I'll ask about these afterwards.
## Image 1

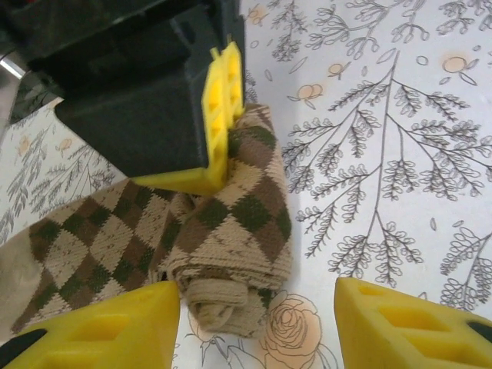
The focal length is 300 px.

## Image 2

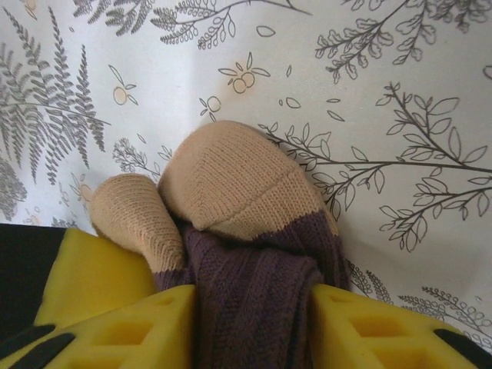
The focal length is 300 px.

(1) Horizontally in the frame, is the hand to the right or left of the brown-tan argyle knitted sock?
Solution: right
